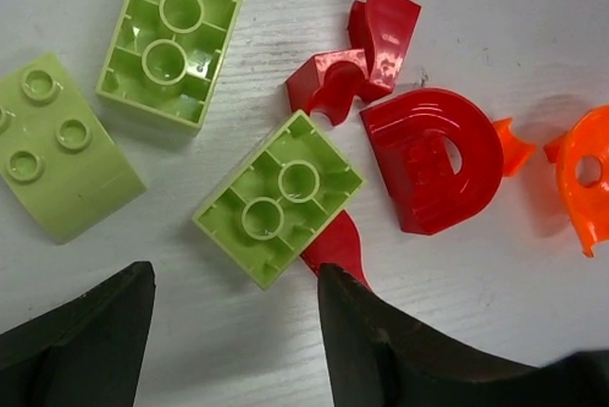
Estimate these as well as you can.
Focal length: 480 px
<question>Compared with the upturned lime brick at (278,198), which side edge of the frame is the red arch at (435,160) closer to, right or left?</question>
<answer>right</answer>
<question>If the arm must stay on the far side of the curved lime brick at (51,147) from the orange scrap at (515,147), which side of the curved lime brick at (51,147) should it be on, left or right?</question>
<answer>left</answer>
<question>Sweeping across the image from its left edge, which of the curved lime brick at (51,147) or the red arch at (435,160) would the gripper draw level with first?</question>
<answer>the curved lime brick</answer>
<question>Split the photo with one vertical cut so the orange scrap at (515,147) and the upturned lime brick at (278,198) land in different parts: is the upturned lime brick at (278,198) in the left or right part?</question>
<answer>left</answer>
